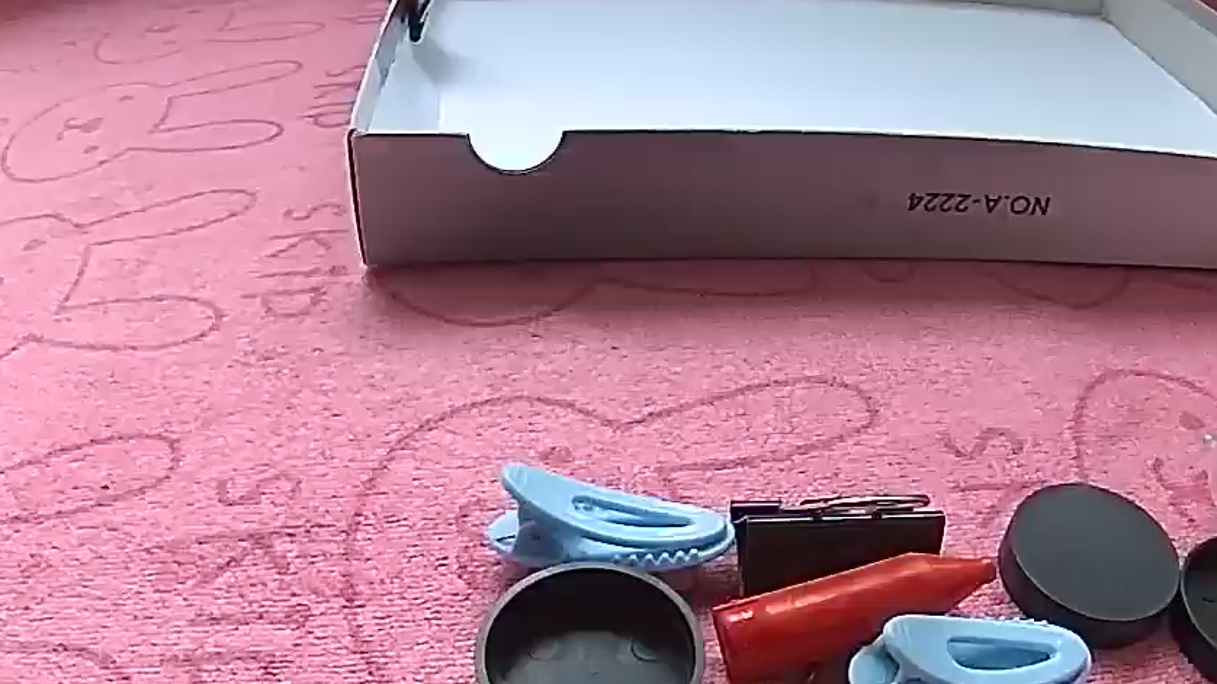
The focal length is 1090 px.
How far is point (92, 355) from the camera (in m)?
0.233
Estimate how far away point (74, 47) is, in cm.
40.8
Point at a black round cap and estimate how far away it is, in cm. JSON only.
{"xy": [593, 652], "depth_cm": 16.4}
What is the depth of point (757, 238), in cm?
25.3
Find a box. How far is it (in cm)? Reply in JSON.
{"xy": [609, 82], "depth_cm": 34.2}
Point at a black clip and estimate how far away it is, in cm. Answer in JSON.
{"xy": [827, 535], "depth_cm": 17.5}
